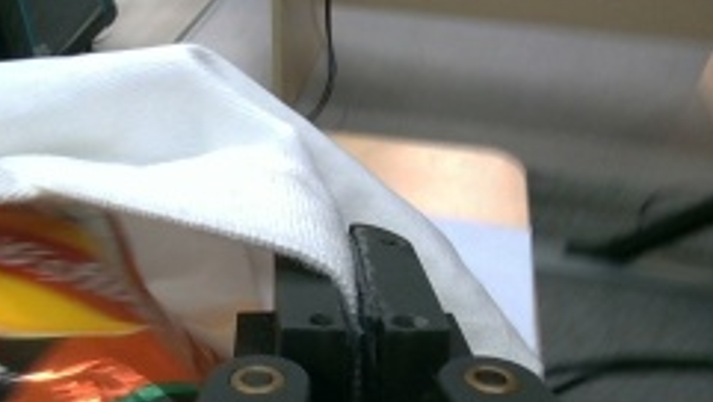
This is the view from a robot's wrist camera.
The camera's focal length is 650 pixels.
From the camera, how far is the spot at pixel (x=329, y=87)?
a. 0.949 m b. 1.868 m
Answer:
b. 1.868 m
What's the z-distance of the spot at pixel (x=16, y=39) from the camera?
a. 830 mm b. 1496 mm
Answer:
b. 1496 mm
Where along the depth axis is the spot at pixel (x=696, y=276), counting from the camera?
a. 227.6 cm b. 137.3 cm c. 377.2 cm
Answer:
b. 137.3 cm
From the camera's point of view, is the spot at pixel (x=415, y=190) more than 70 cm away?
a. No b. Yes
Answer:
a. No
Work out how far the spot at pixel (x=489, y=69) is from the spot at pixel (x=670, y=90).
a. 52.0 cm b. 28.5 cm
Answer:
a. 52.0 cm
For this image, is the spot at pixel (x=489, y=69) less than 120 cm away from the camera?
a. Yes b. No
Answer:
b. No
